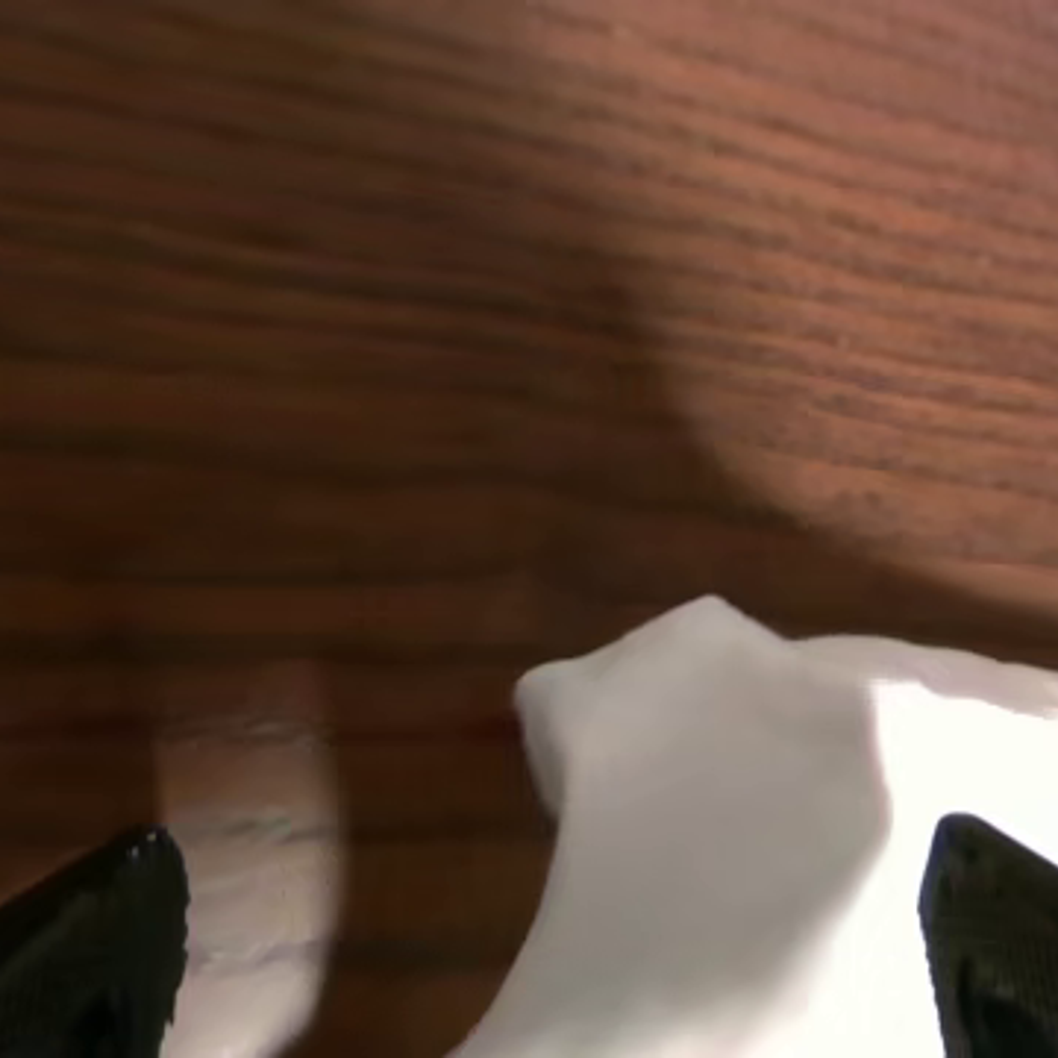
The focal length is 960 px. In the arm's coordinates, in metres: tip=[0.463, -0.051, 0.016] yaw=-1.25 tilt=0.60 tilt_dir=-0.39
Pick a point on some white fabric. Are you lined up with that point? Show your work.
White fabric: at (756, 762)
Where the gripper would land if lowered straight down: (440, 796)
Gap right in the picture: about 0.043 m
Gap up in the picture: about 0.003 m
Picture right, in the arm's axes = (cos(yaw), sin(yaw)) = (cos(-1.25), sin(-1.25)) = (0.315, -0.949)
Picture up, in the arm's axes = (-sin(yaw), cos(yaw)) = (0.949, 0.315)
Move = gap right * picture right + gap up * picture up = 0.043 * (0.315, -0.949) + 0.003 * (0.949, 0.315) = (0.016, -0.040) m
Target = tip + move = (0.463, -0.051) + (0.016, -0.040) = (0.479, -0.091) m
Length of the move = sqrt(0.016^2 + (-0.040)^2) = 0.043 m
Lined up (within 0.02 m)? 0.043 >= 0.02, so no
